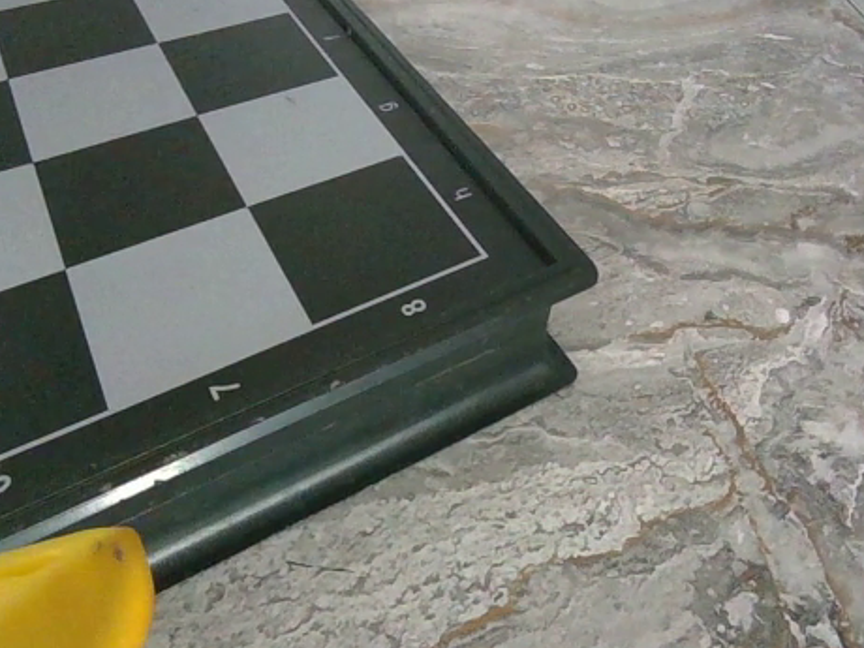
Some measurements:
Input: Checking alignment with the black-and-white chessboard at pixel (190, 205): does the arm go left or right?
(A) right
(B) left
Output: B
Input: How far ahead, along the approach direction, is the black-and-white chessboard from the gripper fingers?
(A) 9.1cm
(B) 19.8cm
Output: A
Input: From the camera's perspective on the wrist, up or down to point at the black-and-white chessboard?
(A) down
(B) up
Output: B
